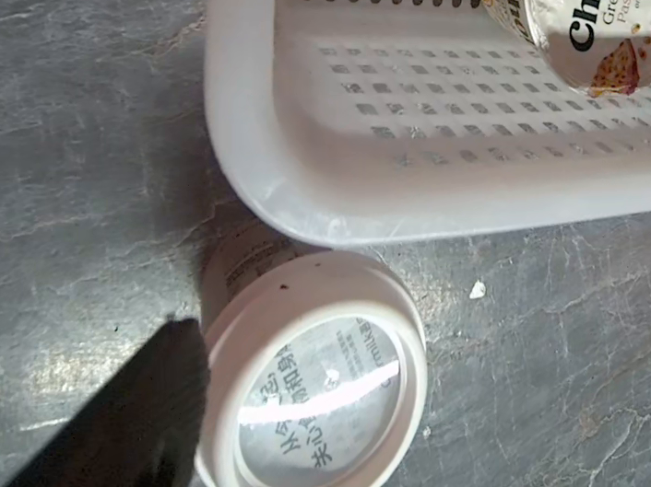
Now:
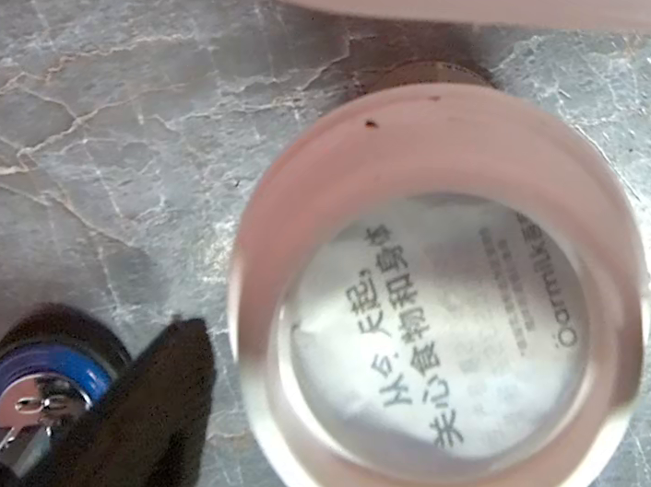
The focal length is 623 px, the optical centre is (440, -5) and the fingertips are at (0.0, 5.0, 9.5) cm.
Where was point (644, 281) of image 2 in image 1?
[419, 342]
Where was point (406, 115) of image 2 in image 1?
[303, 278]
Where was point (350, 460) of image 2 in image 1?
out of view
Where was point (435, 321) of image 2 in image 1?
[312, 393]
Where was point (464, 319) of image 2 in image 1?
[328, 388]
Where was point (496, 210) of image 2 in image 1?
[347, 319]
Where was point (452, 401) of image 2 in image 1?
[324, 438]
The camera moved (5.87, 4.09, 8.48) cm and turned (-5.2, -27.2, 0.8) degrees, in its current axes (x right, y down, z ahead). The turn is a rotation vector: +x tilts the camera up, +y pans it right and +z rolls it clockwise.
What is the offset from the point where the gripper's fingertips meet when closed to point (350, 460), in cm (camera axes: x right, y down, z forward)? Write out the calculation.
Match in image 1: out of view, so can't triangulate
Depth by eye ≈ 10.3 cm
Right of the camera ≈ -1.5 cm
Down from the camera ≈ 7.2 cm
Offset = (right, down, depth) − fingertips = (-1.5, 7.2, 10.3) − (0.0, 5.0, 9.5) = (-1.5, 2.2, 0.8) cm
Would the fingertips close on that exact spot? no
